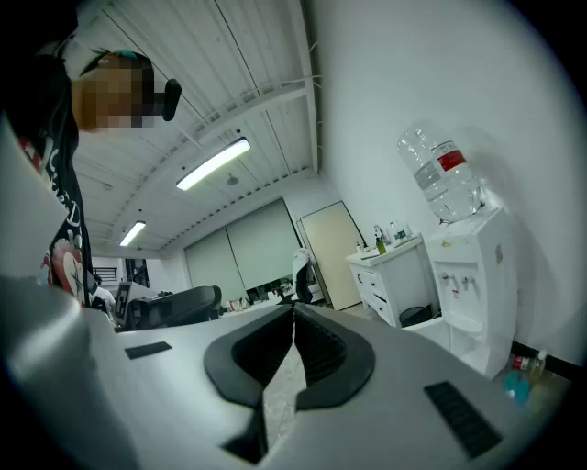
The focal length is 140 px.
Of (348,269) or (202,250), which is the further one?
(202,250)

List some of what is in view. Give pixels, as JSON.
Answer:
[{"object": "dispenser", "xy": [469, 276]}]

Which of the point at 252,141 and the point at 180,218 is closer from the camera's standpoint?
the point at 252,141

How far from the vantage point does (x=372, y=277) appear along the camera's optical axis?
112.3 centimetres

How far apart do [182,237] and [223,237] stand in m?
1.53

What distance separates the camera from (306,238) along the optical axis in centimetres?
265.1

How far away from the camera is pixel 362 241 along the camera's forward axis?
7.558ft

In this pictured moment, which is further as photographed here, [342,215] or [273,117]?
[342,215]

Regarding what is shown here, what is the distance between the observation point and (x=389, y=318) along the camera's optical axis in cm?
98.8

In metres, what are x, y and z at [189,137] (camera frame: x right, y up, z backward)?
(-1.239, 1.160, -1.181)

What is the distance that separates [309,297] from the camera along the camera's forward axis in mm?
2180

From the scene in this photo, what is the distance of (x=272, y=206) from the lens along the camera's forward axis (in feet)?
10.88

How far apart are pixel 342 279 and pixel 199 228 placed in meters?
3.81

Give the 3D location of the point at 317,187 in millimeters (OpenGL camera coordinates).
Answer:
(504, 1087, -2985)

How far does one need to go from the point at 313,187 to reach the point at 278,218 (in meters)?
1.08

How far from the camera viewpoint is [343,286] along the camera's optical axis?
2.19m

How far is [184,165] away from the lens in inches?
66.80

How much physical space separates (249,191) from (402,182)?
10.044 ft
